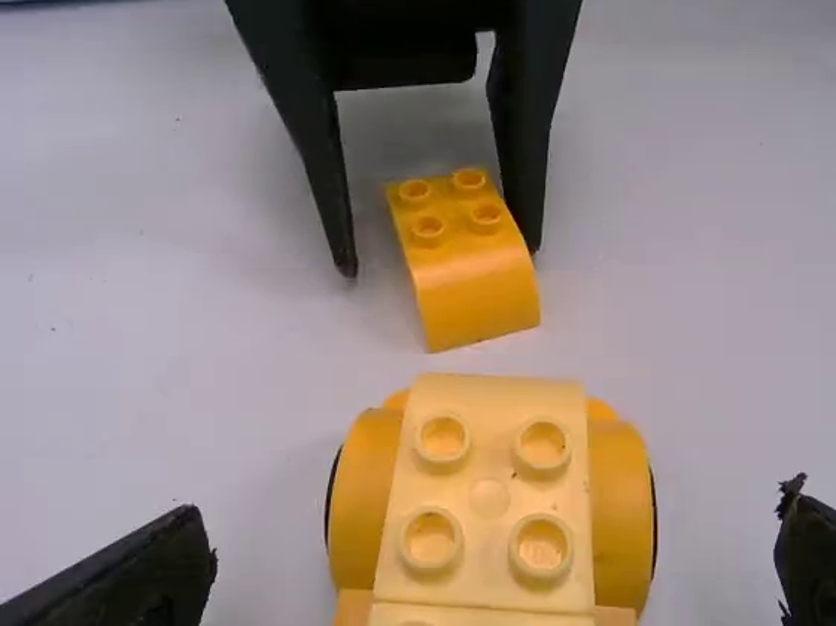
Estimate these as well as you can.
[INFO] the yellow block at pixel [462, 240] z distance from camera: 16 cm.
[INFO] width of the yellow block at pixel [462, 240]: 3 cm.
